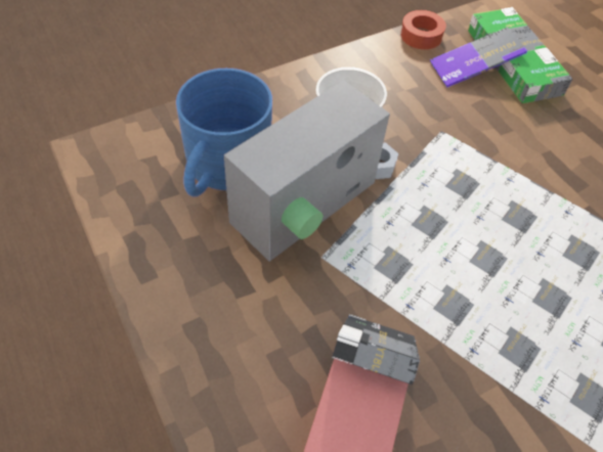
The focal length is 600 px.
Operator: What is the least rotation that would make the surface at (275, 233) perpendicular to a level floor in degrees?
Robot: 0 deg.
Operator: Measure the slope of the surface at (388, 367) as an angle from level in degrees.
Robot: 36 deg.
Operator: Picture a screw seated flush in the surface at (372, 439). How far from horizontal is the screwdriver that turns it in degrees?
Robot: 90 deg.
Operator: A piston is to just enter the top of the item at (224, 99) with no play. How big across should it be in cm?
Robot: 8 centimeters.
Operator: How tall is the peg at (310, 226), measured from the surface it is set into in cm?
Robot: 2 centimeters.
